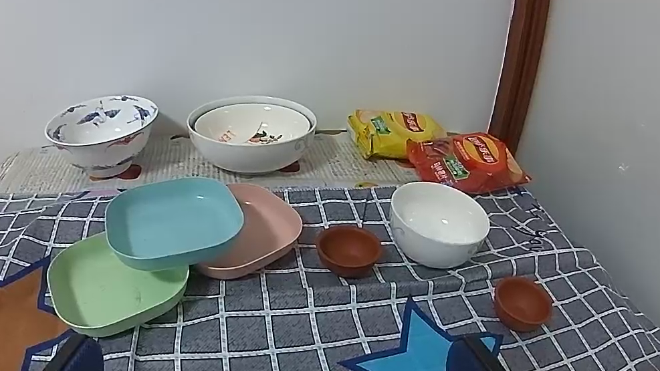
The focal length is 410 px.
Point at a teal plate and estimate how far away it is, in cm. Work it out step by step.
Position in the image: (176, 222)
Edge pixels: (107, 235), (241, 211)
Span in pixels = √((241 - 107)² + (235 - 211)²) = 136 px
Actual span ≈ 14.5 cm
Depth = focal length × actual span / span in pixels = 410 × 14.5 / 136 = 43.7 cm
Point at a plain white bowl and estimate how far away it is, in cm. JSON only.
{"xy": [425, 237], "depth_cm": 41.1}
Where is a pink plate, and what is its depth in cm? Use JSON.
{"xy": [273, 222], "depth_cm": 49.7}
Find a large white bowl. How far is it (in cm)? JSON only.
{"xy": [76, 132], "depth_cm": 61.7}
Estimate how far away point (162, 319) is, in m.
0.382
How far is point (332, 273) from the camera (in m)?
0.436
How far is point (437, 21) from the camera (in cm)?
65.8
